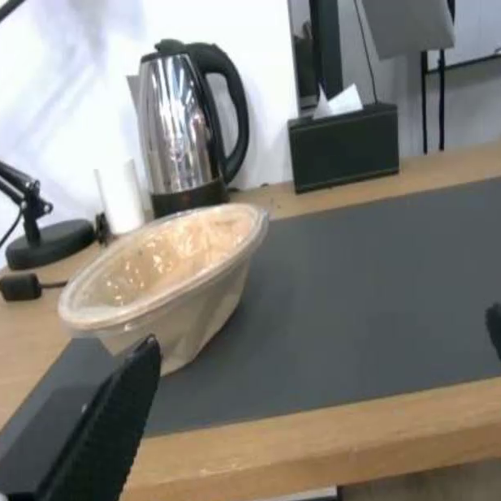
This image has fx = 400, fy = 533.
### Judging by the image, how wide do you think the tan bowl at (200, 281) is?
0.128 m wide.

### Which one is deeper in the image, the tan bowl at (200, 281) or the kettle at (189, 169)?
My answer is the kettle.

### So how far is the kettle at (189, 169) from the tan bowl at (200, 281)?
Approximately 0.478 m.

